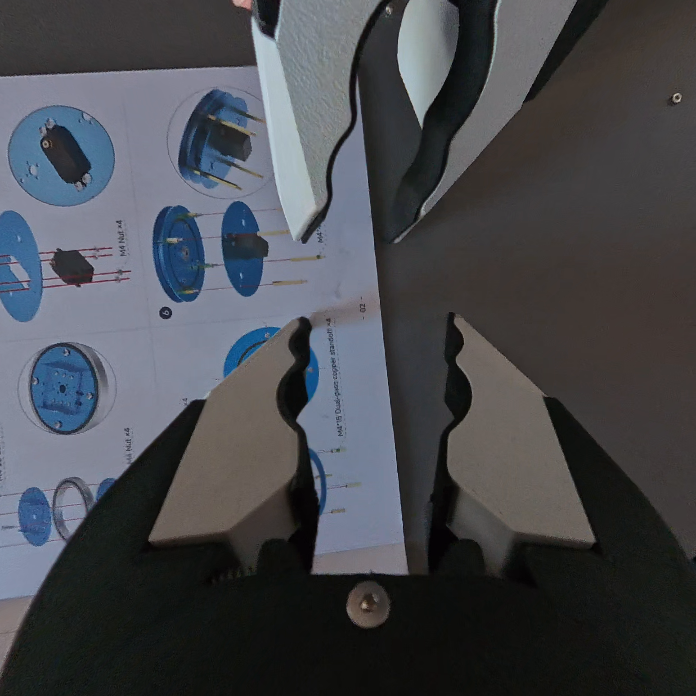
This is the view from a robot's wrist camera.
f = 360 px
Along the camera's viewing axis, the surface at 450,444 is 0.077 m out.
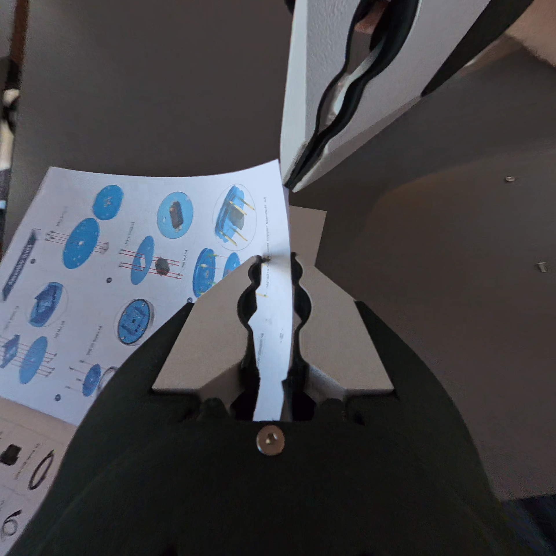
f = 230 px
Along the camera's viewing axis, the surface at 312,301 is 0.094 m out.
